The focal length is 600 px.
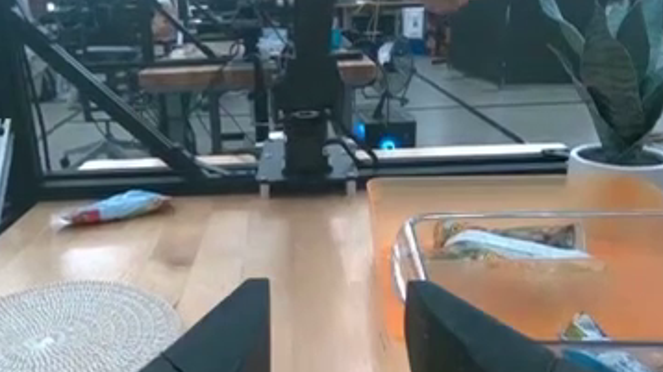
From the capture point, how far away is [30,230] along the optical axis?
0.629 meters

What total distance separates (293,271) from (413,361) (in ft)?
1.459

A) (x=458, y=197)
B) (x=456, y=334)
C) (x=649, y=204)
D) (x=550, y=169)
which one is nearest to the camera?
(x=456, y=334)

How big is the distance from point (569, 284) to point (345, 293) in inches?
6.87

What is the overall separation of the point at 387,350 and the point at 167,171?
1.434 ft

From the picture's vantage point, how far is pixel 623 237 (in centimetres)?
48.0

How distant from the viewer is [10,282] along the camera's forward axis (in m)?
0.512

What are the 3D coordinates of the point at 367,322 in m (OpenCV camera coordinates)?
(0.027, 0.105, 0.457)

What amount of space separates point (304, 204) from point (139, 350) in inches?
13.12

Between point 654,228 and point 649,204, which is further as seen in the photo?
point 649,204

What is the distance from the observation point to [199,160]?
80.3 cm

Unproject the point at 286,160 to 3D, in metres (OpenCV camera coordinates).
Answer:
(-0.057, -0.031, 0.746)

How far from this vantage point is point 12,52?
68.1cm

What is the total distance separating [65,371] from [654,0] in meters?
0.621

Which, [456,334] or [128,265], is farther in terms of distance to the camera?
[128,265]

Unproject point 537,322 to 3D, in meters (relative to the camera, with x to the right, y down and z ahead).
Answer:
(0.141, 0.094, 0.417)

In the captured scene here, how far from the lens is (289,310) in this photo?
18.73 inches

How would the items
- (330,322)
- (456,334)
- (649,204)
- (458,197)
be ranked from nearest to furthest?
(456,334)
(330,322)
(649,204)
(458,197)

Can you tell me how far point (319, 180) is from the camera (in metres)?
0.731

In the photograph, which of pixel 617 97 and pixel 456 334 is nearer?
pixel 456 334

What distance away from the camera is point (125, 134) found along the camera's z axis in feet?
2.674

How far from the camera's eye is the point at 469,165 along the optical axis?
78.8 centimetres

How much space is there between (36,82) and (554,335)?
68.3 cm
